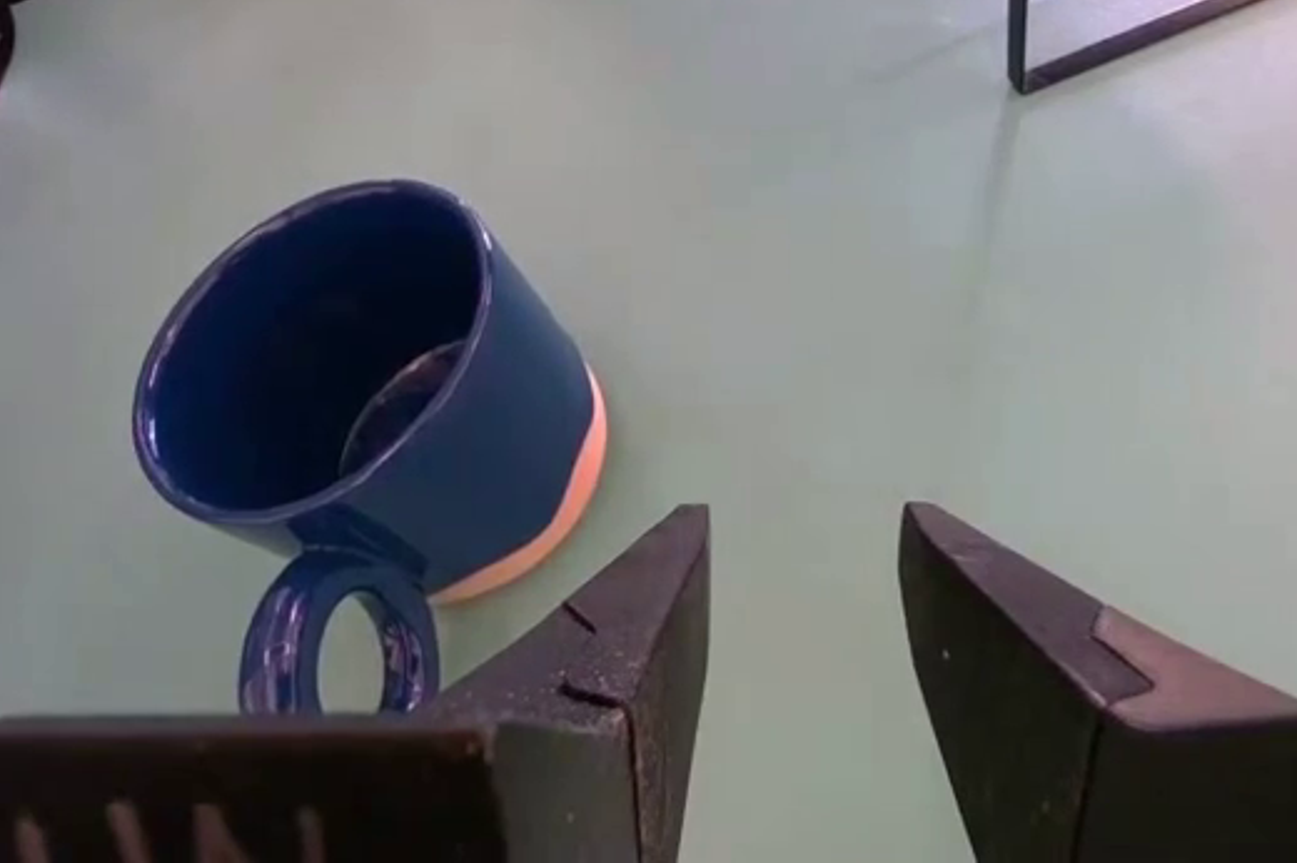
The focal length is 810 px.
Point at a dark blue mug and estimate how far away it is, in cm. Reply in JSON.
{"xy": [370, 415], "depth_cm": 28.5}
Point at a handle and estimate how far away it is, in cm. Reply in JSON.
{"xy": [332, 574], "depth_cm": 19.5}
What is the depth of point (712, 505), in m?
0.256
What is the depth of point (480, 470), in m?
0.212
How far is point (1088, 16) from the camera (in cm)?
31.7
